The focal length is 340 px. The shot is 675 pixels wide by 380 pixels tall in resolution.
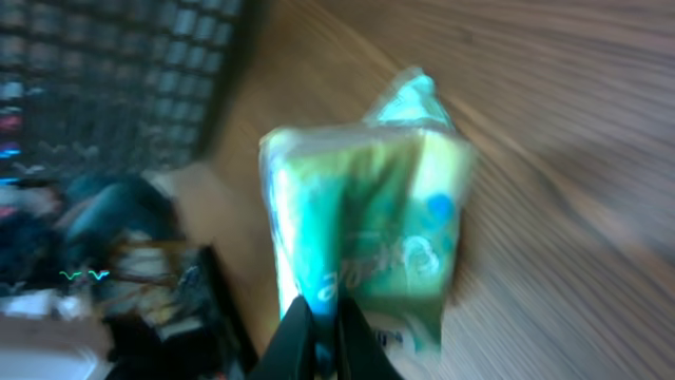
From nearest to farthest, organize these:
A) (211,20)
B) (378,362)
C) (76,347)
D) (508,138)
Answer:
1. (378,362)
2. (508,138)
3. (76,347)
4. (211,20)

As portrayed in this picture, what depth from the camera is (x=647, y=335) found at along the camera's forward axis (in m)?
0.165

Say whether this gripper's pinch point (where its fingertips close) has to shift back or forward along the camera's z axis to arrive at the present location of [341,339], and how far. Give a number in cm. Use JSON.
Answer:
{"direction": "back", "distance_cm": 2.3}

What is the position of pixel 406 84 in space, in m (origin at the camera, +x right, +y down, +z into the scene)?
(0.057, -0.082, 0.270)

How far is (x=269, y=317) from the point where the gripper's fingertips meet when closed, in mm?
339

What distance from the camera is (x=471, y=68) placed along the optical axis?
233mm

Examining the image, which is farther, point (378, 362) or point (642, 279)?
point (642, 279)

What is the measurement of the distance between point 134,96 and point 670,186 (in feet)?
1.572

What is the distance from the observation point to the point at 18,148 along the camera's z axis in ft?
1.228

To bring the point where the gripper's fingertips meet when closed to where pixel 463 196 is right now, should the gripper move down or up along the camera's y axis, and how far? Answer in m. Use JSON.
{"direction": "up", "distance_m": 0.029}

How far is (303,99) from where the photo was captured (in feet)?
1.206

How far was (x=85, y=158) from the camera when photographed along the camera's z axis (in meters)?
0.428

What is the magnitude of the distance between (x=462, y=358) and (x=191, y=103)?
0.422 m

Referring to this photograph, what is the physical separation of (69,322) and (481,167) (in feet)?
1.202

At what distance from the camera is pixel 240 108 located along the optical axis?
18.45 inches

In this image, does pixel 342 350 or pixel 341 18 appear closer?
pixel 342 350

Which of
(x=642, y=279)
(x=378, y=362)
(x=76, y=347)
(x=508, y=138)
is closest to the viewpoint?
(x=378, y=362)

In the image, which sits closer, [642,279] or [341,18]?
[642,279]

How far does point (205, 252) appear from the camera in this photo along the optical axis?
0.511 metres

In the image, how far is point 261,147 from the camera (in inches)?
16.81

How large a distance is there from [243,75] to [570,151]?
399 millimetres

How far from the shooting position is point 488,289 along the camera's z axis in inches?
8.65

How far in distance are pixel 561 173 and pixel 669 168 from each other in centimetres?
4.4

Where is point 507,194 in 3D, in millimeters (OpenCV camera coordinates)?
(108, 4, 213)

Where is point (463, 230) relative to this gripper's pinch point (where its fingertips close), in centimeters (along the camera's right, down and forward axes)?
(8.8, -0.6, 13.8)

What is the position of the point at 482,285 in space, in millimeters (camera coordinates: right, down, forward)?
(97, 63, 223)

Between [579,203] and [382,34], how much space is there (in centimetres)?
19.8
